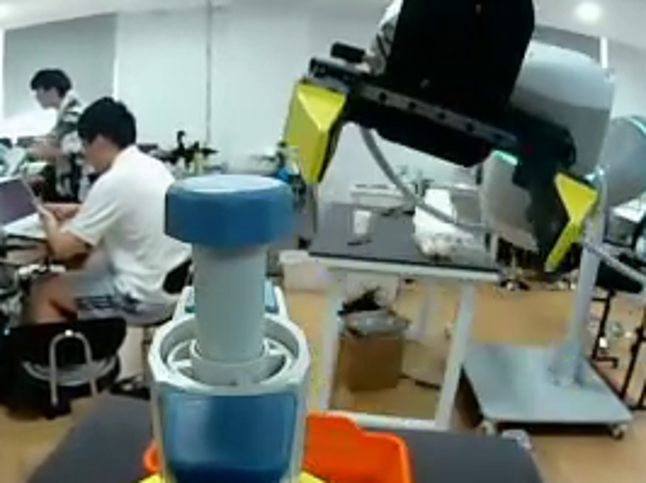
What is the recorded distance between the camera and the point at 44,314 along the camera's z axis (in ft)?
6.183

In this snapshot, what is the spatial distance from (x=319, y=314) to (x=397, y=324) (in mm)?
1034

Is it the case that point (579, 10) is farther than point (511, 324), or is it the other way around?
point (579, 10)

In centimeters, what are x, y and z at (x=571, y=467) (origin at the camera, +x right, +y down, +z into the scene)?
(107.5, 88.5, 181.7)

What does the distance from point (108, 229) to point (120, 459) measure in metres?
1.383

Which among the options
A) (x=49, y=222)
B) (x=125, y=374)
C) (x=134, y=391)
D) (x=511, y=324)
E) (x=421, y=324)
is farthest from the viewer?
(x=511, y=324)

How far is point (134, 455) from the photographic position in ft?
2.038

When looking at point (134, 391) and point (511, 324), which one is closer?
point (134, 391)

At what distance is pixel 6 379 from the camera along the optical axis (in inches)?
80.72

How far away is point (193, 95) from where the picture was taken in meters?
5.226

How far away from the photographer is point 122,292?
1862mm

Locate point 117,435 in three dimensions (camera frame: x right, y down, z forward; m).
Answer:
(-0.288, 0.280, 0.660)

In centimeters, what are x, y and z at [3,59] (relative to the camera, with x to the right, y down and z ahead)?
(-382.7, -239.3, 523.6)

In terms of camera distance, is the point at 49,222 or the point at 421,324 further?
the point at 421,324

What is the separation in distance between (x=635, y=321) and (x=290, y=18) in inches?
167.63

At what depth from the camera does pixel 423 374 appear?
8.642 feet

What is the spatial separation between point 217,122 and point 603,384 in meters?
4.340

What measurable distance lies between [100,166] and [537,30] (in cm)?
492.9

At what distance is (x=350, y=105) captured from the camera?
0.245 metres

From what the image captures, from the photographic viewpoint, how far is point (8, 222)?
1953 mm

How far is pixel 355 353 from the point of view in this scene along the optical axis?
2.367 m

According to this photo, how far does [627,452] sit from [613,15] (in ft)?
12.710

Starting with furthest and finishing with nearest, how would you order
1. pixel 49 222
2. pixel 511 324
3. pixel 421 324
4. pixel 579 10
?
pixel 579 10
pixel 511 324
pixel 421 324
pixel 49 222
